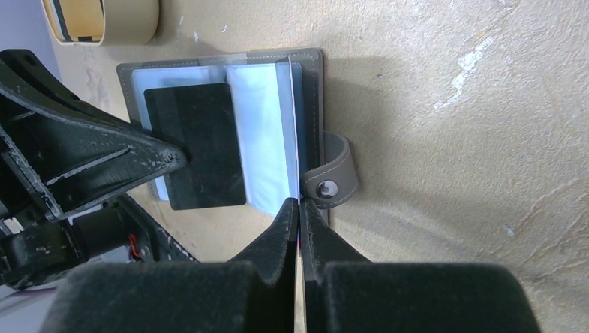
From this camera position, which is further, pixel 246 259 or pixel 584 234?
pixel 584 234

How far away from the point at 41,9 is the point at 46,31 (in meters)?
0.036

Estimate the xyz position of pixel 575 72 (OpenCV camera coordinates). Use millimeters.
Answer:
(84, -28, 94)

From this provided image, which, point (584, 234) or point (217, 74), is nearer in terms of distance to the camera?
point (584, 234)

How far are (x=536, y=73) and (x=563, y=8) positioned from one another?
0.018 meters

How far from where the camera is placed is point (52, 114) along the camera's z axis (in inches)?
7.29

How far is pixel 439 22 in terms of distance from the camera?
0.385 feet

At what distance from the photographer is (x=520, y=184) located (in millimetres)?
112

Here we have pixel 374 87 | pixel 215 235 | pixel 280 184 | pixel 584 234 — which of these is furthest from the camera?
pixel 215 235

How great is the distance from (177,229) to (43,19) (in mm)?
494

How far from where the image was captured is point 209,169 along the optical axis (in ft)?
0.730

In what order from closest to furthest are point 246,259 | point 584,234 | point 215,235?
1. point 246,259
2. point 584,234
3. point 215,235

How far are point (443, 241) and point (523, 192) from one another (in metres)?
0.040

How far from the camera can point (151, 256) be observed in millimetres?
444

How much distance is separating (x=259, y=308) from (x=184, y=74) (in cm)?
19.3

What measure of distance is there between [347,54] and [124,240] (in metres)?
0.455

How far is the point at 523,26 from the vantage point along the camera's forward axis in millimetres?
100

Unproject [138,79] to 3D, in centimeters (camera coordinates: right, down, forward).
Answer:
(-10.1, -5.6, 21.4)

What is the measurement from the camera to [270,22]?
0.178 meters

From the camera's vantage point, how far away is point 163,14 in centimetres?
25.8

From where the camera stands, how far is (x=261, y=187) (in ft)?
0.694

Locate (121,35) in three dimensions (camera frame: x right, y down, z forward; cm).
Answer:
(-13.0, -9.9, 24.9)

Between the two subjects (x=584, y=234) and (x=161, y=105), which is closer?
(x=584, y=234)
